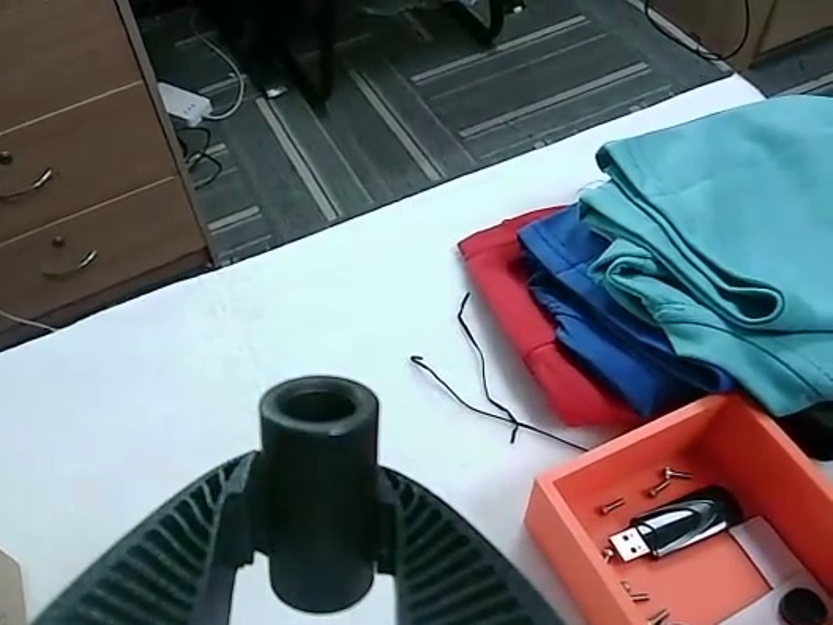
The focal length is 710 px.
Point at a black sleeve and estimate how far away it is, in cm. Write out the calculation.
Location: (317, 474)
Edges: (258, 492), (379, 496)
Apparent size = √((379 − 258)² + (496 − 492)²) = 121 px
True size ≈ 2.2 cm
Distance from the camera = focal length × true size ÷ apparent size = 710 × 2.2 ÷ 121 = 12.9 cm
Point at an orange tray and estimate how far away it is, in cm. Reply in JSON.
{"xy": [565, 521], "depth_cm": 28.3}
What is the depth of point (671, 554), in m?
0.312
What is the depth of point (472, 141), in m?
1.385
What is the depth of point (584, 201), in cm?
36.4
